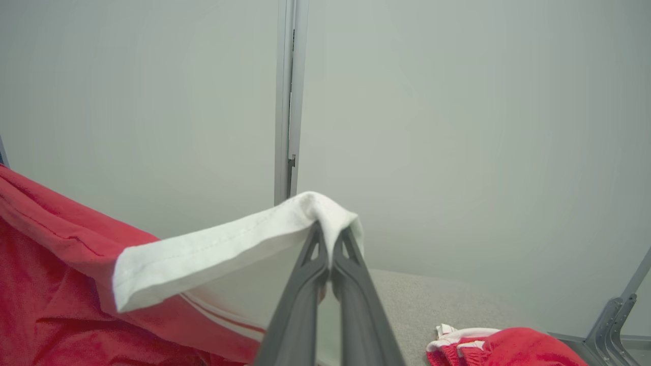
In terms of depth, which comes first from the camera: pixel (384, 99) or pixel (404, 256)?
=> Pixel (384, 99)
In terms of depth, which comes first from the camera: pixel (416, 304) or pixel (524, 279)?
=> Pixel (416, 304)
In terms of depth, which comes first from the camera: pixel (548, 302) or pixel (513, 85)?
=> Pixel (513, 85)
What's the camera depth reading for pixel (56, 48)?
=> Approx. 707 mm
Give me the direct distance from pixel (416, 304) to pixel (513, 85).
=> Approx. 566 mm
